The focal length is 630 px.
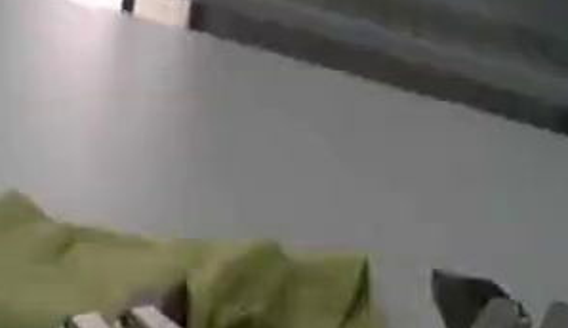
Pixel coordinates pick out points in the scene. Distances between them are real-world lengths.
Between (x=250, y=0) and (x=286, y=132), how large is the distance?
0.72 meters

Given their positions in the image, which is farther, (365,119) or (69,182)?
(365,119)

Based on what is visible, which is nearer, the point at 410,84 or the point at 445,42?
the point at 445,42

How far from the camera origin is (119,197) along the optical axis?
0.33 metres

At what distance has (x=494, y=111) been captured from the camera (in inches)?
58.89

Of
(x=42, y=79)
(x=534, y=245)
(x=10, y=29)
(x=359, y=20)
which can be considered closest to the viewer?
(x=534, y=245)

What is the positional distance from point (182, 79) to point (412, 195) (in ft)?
0.67

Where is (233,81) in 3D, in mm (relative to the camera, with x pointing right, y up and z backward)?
(-41, 68, -521)

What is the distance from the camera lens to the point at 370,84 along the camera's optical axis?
1.989 ft

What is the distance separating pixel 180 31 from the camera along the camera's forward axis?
24.19 inches

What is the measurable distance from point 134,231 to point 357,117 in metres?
0.26

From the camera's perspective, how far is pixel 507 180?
1.549 ft

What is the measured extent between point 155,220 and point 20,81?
0.18 metres

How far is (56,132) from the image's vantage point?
0.37 meters

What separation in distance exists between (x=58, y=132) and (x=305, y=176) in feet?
0.50

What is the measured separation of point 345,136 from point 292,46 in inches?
41.96

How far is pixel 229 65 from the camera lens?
0.56 metres

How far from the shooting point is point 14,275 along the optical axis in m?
0.25

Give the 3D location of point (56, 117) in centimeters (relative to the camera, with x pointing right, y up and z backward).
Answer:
(-14.0, 2.9, -39.1)

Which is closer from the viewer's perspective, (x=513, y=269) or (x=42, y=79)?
(x=513, y=269)

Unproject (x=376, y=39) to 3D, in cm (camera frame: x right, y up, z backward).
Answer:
(16.4, 22.1, -111.5)

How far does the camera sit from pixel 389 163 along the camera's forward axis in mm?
450

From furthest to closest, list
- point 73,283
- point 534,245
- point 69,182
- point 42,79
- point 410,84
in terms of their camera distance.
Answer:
point 410,84
point 42,79
point 534,245
point 69,182
point 73,283
